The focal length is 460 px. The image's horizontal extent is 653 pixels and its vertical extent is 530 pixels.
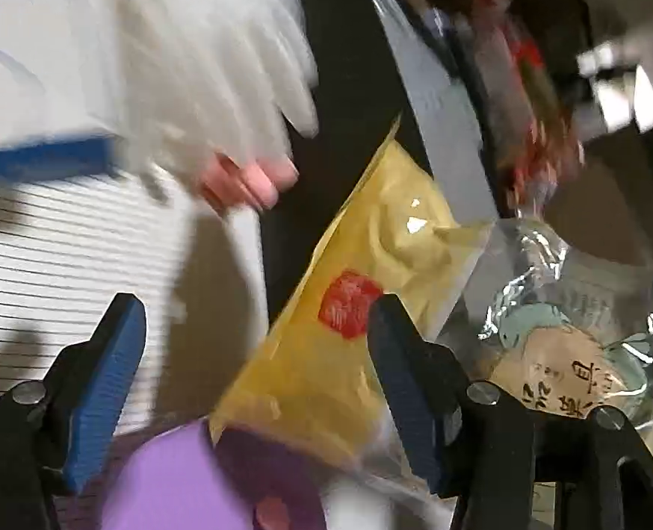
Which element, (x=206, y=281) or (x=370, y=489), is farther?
(x=370, y=489)

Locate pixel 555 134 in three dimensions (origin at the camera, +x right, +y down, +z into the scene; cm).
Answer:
(37.5, -19.1, 66.2)

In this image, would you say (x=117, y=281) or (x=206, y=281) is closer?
(x=117, y=281)

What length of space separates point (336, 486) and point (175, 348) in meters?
0.155

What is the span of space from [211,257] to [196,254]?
0.011 meters

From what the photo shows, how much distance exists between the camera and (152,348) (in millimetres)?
199

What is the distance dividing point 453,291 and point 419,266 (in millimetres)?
16

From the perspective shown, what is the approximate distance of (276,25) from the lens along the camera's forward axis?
19.7 centimetres

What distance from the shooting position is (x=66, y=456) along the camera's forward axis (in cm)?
6.5

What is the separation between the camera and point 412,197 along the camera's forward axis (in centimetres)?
17.4

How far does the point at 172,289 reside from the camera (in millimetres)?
218

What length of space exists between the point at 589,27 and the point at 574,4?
277 mm

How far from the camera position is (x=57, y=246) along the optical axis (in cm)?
16.9

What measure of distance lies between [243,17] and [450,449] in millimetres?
179

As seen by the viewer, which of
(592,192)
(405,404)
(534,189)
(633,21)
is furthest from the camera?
(633,21)

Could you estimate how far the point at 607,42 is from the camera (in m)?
2.734

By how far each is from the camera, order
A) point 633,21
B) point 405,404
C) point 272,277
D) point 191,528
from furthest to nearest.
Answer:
point 633,21 > point 272,277 > point 191,528 > point 405,404

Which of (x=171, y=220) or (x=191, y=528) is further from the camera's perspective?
(x=171, y=220)

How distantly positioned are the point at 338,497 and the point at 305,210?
19.1cm

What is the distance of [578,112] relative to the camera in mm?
2918

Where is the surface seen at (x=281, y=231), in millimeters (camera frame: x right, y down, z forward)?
(-27, -20, 274)

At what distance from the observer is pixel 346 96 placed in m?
0.259

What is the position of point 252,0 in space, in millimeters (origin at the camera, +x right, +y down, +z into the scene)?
(-31, -119, 182)
